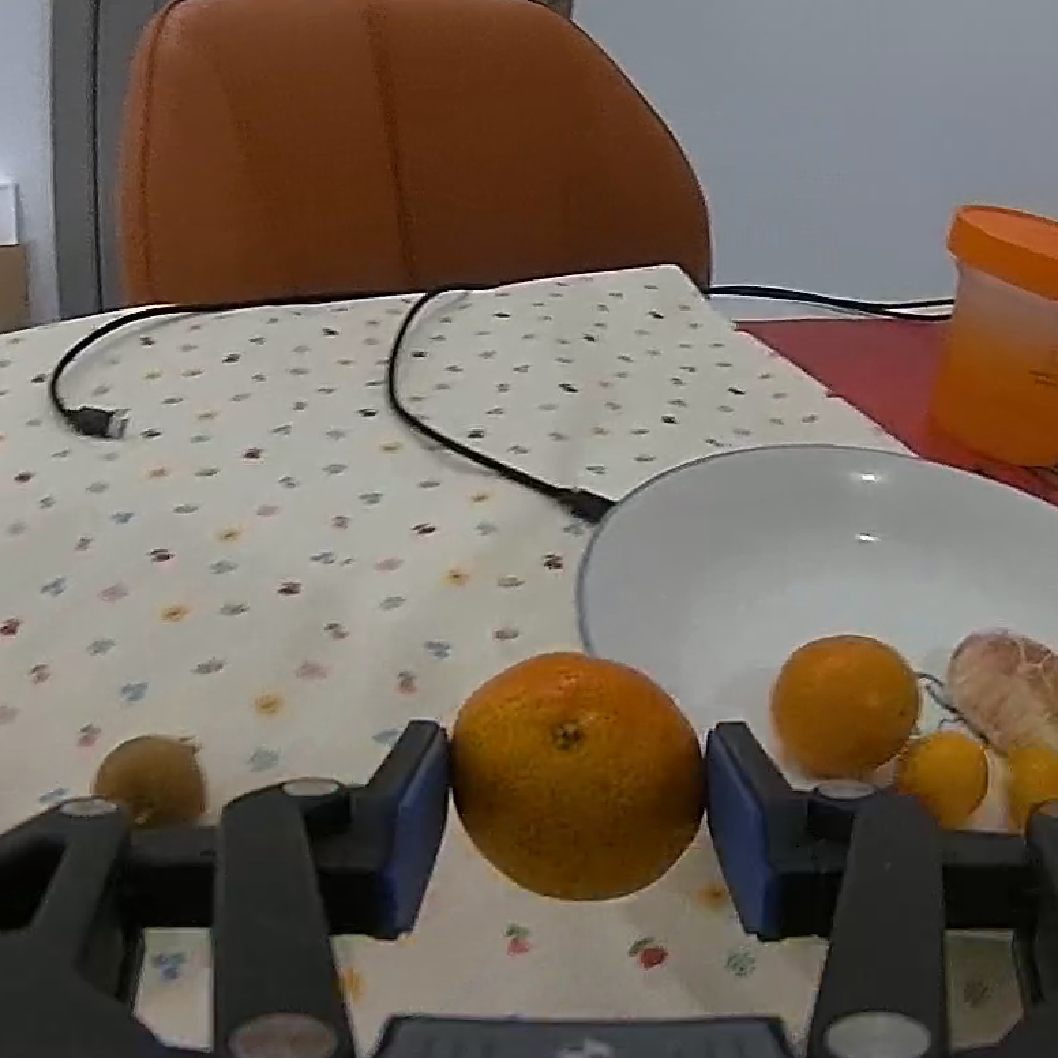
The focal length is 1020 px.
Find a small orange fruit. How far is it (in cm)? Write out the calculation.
Pixel: (847, 691)
Edges: (771, 706), (918, 706)
Span in pixels = 918 - 771 = 147 px
Physical span ≈ 3.7 cm
Depth = focal length × physical span / span in pixels = 1020 × 3.7 / 147 = 25.7 cm
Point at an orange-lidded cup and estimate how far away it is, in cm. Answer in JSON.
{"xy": [1043, 292], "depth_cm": 41.4}
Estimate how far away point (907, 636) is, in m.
0.315
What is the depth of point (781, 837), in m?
0.106
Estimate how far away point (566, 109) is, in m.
0.725
